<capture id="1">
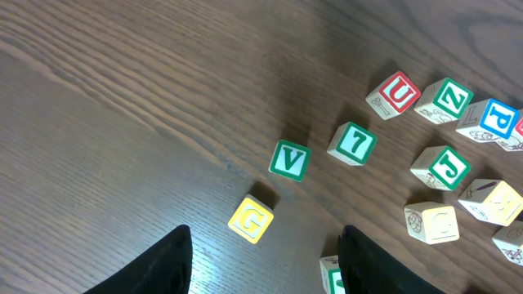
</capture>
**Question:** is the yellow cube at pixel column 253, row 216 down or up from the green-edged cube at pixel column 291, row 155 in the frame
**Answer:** down

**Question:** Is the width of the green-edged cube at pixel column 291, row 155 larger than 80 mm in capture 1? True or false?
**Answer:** False.

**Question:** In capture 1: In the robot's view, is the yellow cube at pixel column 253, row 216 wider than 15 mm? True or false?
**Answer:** True.

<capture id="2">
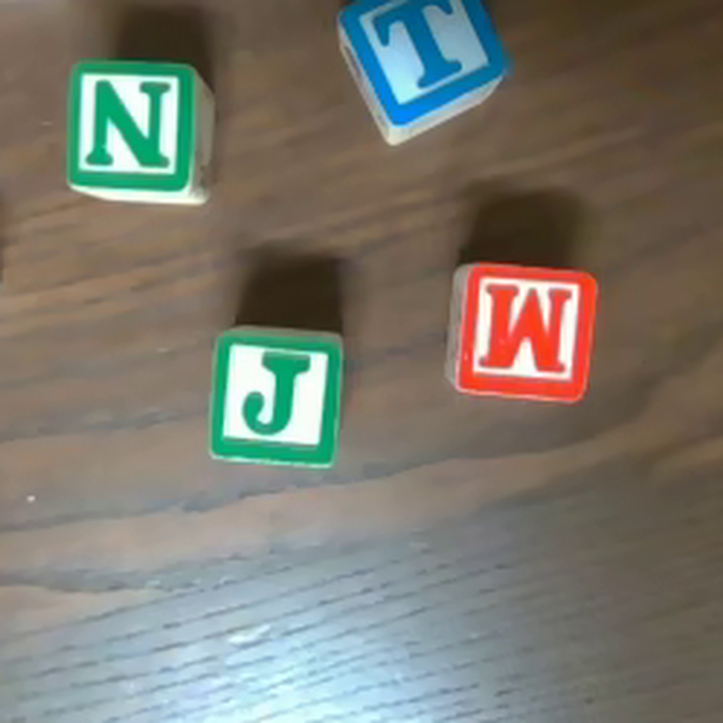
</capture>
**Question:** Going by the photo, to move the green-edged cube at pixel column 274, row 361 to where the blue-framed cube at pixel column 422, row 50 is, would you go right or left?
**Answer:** right

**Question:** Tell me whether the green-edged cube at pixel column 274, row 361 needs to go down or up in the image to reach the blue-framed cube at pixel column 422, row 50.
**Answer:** up

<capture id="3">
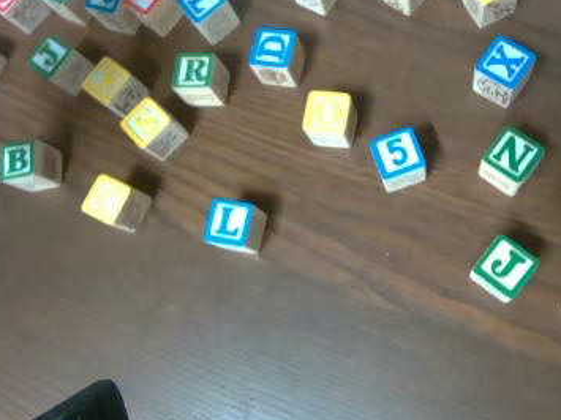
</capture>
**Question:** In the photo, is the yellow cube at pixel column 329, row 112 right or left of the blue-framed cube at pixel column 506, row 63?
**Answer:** left

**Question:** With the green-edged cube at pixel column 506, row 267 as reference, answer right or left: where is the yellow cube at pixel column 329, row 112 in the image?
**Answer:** left

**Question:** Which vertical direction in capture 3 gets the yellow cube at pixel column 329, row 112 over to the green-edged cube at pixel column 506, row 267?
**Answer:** down

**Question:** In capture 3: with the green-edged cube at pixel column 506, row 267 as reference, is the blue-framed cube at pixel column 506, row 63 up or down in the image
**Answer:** up

